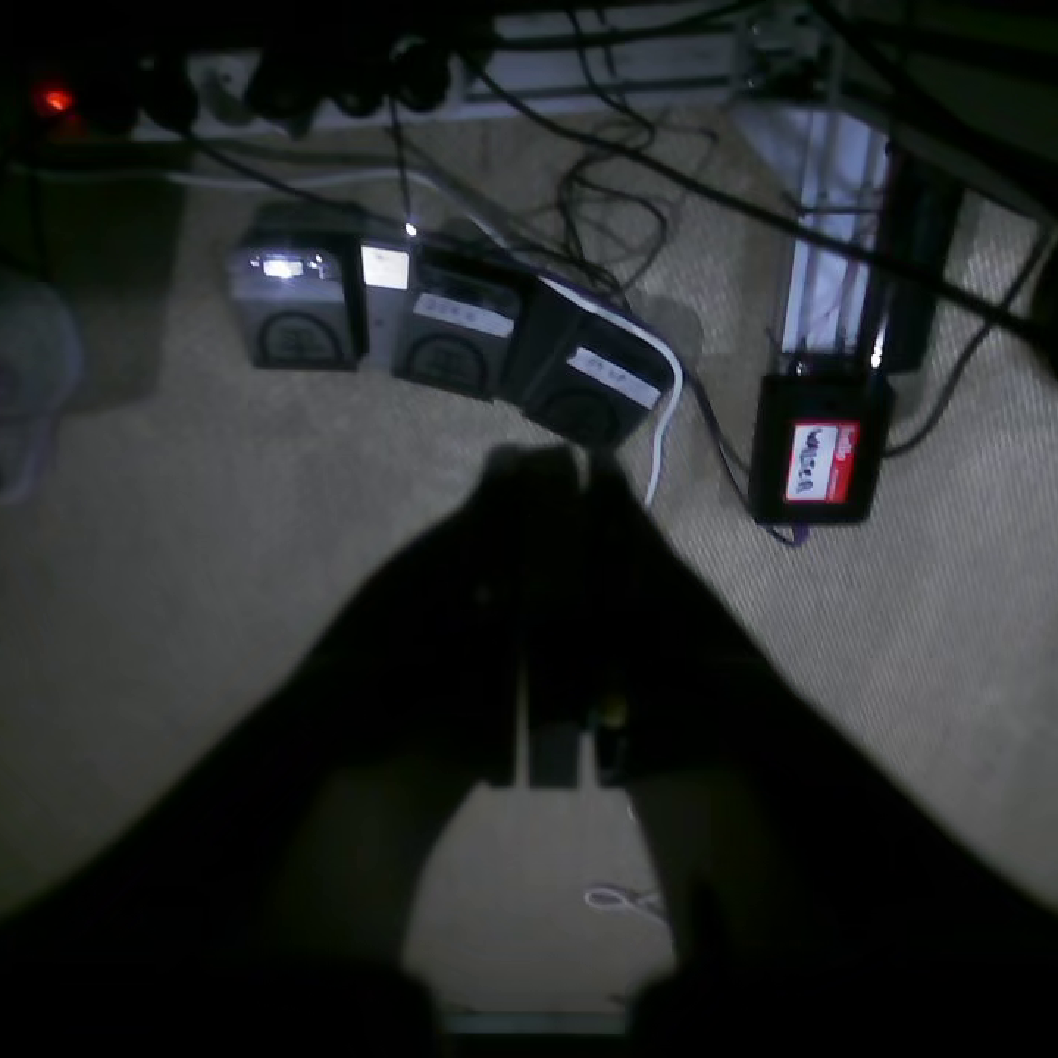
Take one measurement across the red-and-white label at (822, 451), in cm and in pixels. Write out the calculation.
Physical size: about 6.9 cm
Opposite edges: (815, 503), (827, 421)
Size in the image = sqrt((827 - 815)^2 + (503 - 421)^2) = 83 px
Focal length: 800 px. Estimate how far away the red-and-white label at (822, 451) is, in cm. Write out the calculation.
Depth = focal length * physical size / size in the image = 800 * 6.9 / 83 = 66.5 cm
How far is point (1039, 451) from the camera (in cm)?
69.3
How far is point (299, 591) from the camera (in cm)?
78.5
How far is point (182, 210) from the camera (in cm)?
60.1
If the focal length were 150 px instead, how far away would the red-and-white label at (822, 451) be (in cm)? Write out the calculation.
Depth = focal length * physical size / size in the image = 150 * 6.9 / 83 = 12.5 cm
